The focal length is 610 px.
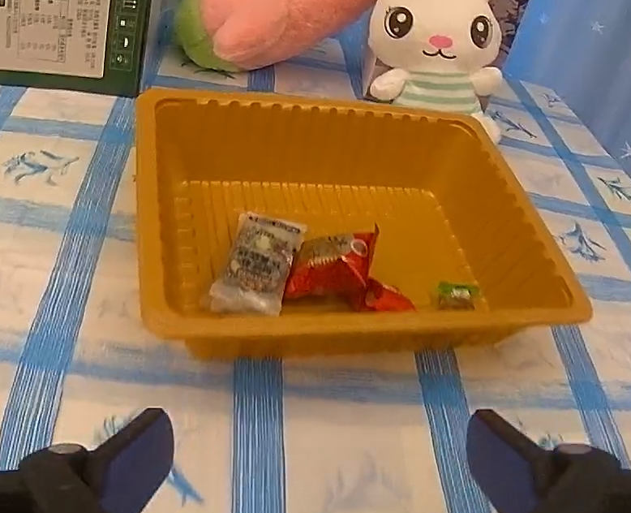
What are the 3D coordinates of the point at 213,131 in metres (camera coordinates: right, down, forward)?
(-0.074, -0.090, 0.427)

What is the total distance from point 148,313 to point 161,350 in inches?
2.76

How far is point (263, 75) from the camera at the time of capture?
0.616 meters

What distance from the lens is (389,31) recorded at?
516 mm

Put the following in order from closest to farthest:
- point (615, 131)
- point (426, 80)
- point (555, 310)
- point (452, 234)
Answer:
point (555, 310)
point (452, 234)
point (426, 80)
point (615, 131)

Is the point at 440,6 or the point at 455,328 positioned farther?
the point at 440,6

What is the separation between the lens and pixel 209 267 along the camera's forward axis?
387 millimetres

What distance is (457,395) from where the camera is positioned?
36.3 cm

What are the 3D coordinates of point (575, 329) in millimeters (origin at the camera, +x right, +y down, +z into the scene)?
(200, 56, 434)

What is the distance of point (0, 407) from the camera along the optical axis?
0.921ft

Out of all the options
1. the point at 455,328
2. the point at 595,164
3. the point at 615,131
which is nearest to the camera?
the point at 455,328

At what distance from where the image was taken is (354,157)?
46.8 cm

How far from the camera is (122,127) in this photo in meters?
0.489

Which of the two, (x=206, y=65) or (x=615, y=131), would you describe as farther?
(x=615, y=131)

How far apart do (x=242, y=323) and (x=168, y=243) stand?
8.9 centimetres

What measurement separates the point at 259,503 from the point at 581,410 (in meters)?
0.230

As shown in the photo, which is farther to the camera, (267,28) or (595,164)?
(595,164)

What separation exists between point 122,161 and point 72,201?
0.063 metres

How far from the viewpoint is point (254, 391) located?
1.090ft

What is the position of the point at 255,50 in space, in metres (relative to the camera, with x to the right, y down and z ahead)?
(-0.055, -0.188, 0.530)

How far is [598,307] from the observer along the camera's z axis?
457 mm

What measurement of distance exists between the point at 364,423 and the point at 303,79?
1.358 feet

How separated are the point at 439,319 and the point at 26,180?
306 millimetres
